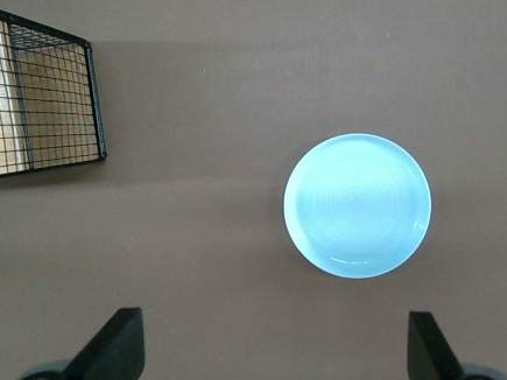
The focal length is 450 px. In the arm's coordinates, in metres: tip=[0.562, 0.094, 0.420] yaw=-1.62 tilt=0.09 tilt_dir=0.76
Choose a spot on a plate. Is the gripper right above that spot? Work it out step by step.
Plate: at (358, 197)
Going straight down, the gripper lands at: (319, 185)
Gap right in the image: about 0.050 m
Gap up in the image: about -0.016 m
Image right, in the arm's axes = (cos(yaw), sin(yaw)) = (cos(-1.62), sin(-1.62)) = (-0.049, -0.999)
Image up, in the arm's axes = (-sin(yaw), cos(yaw)) = (0.999, -0.049)
Move = gap right * image right + gap up * image up = 0.050 * (-0.049, -0.999) + (-0.016) * (0.999, -0.049) = (-0.018, -0.049) m
New position = tip + move = (0.562, 0.094) + (-0.018, -0.049) = (0.544, 0.045) m
Distance to move = sqrt((-0.018)^2 + (-0.049)^2) = 0.052 m
Lined up (within 0.02 m)? 0.052 >= 0.02, so no
